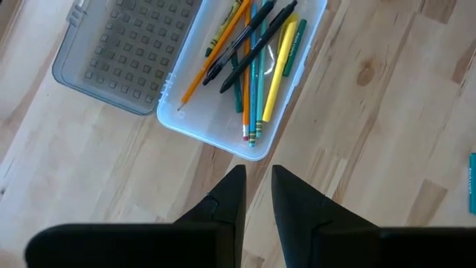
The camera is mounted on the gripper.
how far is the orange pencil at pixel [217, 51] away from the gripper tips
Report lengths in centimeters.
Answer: About 23.1 centimeters.
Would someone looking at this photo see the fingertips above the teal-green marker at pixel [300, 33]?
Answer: No.
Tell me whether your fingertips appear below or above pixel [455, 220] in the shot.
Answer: In the shot, the fingertips are above pixel [455, 220].
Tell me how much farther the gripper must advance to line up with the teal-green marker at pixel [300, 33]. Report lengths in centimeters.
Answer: That'd be 22.8 centimeters.
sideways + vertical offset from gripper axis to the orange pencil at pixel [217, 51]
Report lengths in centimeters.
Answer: Aligning the claw with the orange pencil at pixel [217, 51] in gripper coordinates takes 3.9 centimeters to the left and 5.2 centimeters up.
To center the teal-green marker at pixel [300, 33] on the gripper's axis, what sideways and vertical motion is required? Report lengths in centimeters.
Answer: Translate 6.4 centimeters to the right and 7.4 centimeters up.
